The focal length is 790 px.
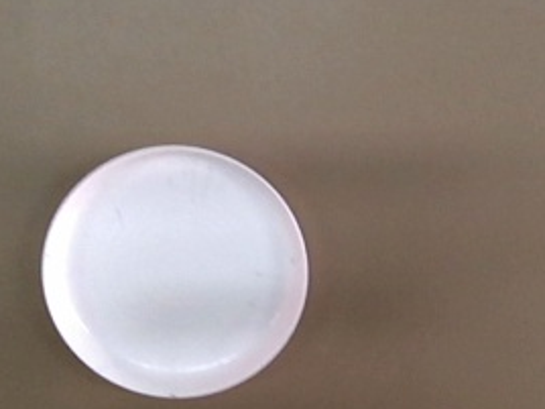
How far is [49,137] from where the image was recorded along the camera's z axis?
551 mm

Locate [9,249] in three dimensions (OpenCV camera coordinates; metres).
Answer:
(-0.186, 0.032, 0.564)

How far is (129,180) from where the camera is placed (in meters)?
0.56

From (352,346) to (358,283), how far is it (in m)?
0.05

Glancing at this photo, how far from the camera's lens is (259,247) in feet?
1.89

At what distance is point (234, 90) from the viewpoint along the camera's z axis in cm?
55.5

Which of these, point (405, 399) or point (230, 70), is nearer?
point (230, 70)

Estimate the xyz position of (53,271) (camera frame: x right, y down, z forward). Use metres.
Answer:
(-0.152, 0.048, 0.556)

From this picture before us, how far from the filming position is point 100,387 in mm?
588

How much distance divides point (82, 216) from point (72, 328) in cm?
8.1

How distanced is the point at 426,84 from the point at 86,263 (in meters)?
0.27

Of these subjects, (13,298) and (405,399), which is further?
(405,399)

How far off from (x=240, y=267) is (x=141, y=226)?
7.7cm

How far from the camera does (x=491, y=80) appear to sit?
56.7 centimetres

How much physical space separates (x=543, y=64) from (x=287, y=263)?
9.25 inches

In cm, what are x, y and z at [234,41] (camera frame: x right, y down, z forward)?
(-2.5, -11.0, 54.8)

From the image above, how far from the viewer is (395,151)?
0.57 metres

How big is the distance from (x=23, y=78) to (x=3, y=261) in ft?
0.42

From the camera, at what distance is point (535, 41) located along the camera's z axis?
0.56m

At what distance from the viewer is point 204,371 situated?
1.921 feet
